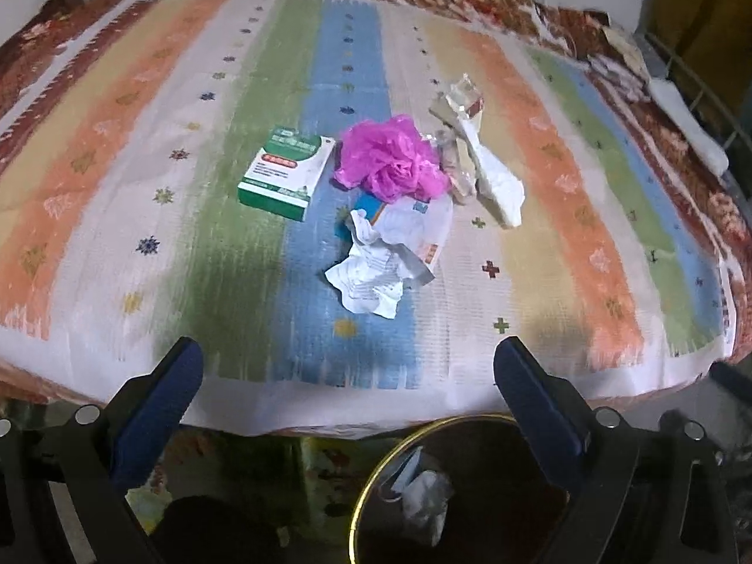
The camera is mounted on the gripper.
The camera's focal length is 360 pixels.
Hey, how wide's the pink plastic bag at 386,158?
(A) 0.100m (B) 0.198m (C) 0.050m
A
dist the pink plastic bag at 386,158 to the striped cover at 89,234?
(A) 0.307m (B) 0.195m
A
